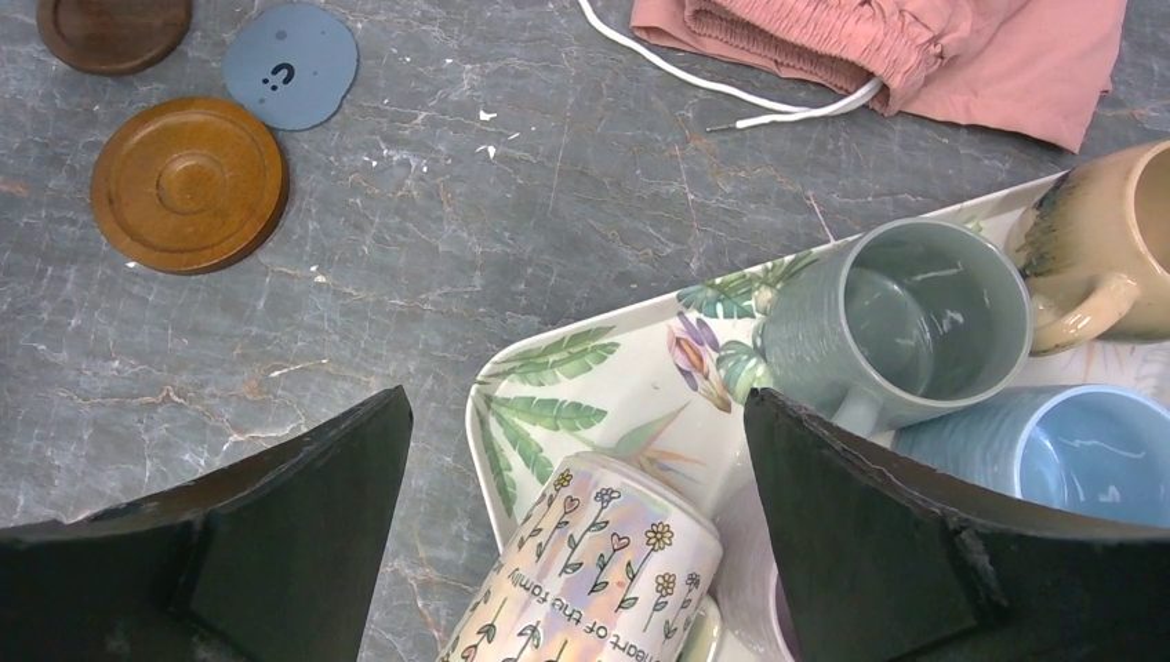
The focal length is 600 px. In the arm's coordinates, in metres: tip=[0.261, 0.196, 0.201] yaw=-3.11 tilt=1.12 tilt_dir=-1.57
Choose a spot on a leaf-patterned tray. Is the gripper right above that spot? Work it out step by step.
Leaf-patterned tray: pixel (627, 385)
Spot straight below the gripper: (563, 440)
Offset right in the picture ≈ 0.036 m
Offset up in the picture ≈ 0.031 m
Picture right, in the arm's axes = (cos(yaw), sin(yaw)) = (cos(-3.11), sin(-3.11)) = (-1.000, -0.032)
Picture up, in the arm's axes = (-sin(yaw), cos(yaw)) = (0.032, -1.000)
Move = offset right × picture right + offset up × picture up = 0.036 × (-1.000, -0.032) + 0.031 × (0.032, -1.000) = (-0.035, -0.032) m
New position = tip + move = (0.261, 0.196) + (-0.035, -0.032) = (0.226, 0.164) m
Length of the move = √((-0.035)² + (-0.032)²) = 0.047 m
Lined up (within 0.02 m)? 0.047 ≥ 0.02, so no
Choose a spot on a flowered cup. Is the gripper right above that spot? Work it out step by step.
Flowered cup: pixel (595, 585)
Spot straight below the gripper: (563, 440)
Offset right in the picture ≈ 0.011 m
Offset up in the picture ≈ -0.060 m
Picture right, in the arm's axes = (cos(yaw), sin(yaw)) = (cos(-3.11), sin(-3.11)) = (-1.000, -0.032)
Picture up, in the arm's axes = (-sin(yaw), cos(yaw)) = (0.032, -1.000)
Move = offset right × picture right + offset up × picture up = 0.011 × (-1.000, -0.032) + (-0.060) × (0.032, -1.000) = (-0.013, 0.060) m
New position = tip + move = (0.261, 0.196) + (-0.013, 0.060) = (0.248, 0.256) m
Length of the move = √((-0.013)² + 0.060²) = 0.061 m
Lined up (within 0.02 m)? 0.061 ≥ 0.02, so no
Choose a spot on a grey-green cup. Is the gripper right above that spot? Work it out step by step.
Grey-green cup: pixel (900, 323)
Spot straight below the gripper: (563, 440)
Offset right in the picture ≈ 0.191 m
Offset up in the picture ≈ 0.064 m
Picture right, in the arm's axes = (cos(yaw), sin(yaw)) = (cos(-3.11), sin(-3.11)) = (-1.000, -0.032)
Picture up, in the arm's axes = (-sin(yaw), cos(yaw)) = (0.032, -1.000)
Move = offset right × picture right + offset up × picture up = 0.191 × (-1.000, -0.032) + 0.064 × (0.032, -1.000) = (-0.189, -0.070) m
New position = tip + move = (0.261, 0.196) + (-0.189, -0.070) = (0.072, 0.126) m
Length of the move = √((-0.189)² + (-0.070)²) = 0.202 m
Lined up (within 0.02 m)? 0.202 ≥ 0.02, so no
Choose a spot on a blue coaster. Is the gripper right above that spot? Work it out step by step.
Blue coaster: pixel (290, 62)
Spot straight below the gripper: (563, 440)
Offset right in the picture ≈ -0.174 m
Offset up in the picture ≈ 0.236 m
Picture right, in the arm's axes = (cos(yaw), sin(yaw)) = (cos(-3.11), sin(-3.11)) = (-1.000, -0.032)
Picture up, in the arm's axes = (-sin(yaw), cos(yaw)) = (0.032, -1.000)
Move = offset right × picture right + offset up × picture up = -0.174 × (-1.000, -0.032) + 0.236 × (0.032, -1.000) = (0.182, -0.230) m
New position = tip + move = (0.261, 0.196) + (0.182, -0.230) = (0.443, -0.034) m
Length of the move = √(0.182² + (-0.230)²) = 0.293 m
Lined up (within 0.02 m)? 0.293 ≥ 0.02, so no
